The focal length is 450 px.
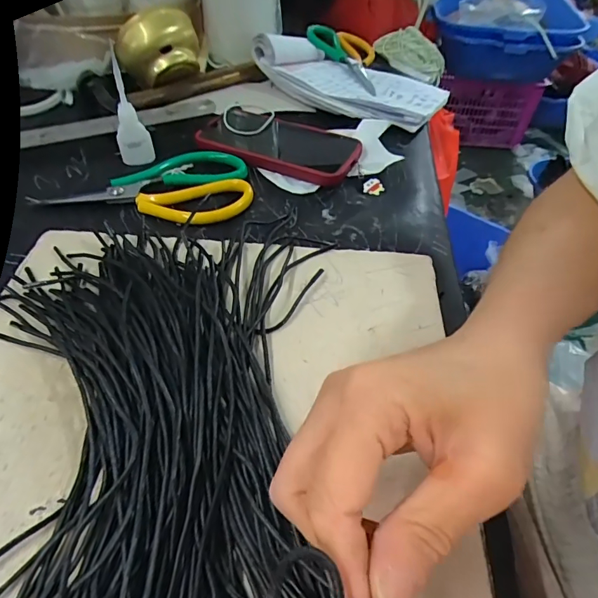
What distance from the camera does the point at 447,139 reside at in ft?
2.380

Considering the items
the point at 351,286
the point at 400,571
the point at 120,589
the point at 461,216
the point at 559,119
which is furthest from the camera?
the point at 559,119

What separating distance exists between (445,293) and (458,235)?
101.6cm

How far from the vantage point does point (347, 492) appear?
5.30 inches

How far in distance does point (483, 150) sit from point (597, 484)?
7.254ft

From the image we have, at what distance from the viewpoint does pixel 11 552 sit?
202 mm

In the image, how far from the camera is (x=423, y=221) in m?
0.408

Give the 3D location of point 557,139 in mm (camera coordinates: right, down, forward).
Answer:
(1332, -824, 2305)

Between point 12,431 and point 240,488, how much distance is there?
130mm

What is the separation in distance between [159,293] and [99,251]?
0.076 meters

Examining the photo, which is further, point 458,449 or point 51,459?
point 51,459

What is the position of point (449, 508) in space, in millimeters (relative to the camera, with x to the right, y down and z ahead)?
(47, 65, 139)

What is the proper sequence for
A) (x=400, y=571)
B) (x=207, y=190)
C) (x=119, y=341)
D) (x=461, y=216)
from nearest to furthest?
(x=400, y=571) < (x=119, y=341) < (x=207, y=190) < (x=461, y=216)

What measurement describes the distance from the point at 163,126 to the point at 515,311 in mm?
423

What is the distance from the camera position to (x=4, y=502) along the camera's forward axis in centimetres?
21.7

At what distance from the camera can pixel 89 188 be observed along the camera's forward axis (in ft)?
1.370

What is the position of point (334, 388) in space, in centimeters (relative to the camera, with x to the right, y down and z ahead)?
(1.3, 3.3, 16.5)

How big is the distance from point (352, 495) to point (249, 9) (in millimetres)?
679

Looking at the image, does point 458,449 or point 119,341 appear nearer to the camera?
point 458,449

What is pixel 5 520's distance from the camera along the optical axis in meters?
0.211

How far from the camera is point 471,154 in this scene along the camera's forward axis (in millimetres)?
2128

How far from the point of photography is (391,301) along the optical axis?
1.021 feet

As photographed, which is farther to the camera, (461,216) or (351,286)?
(461,216)
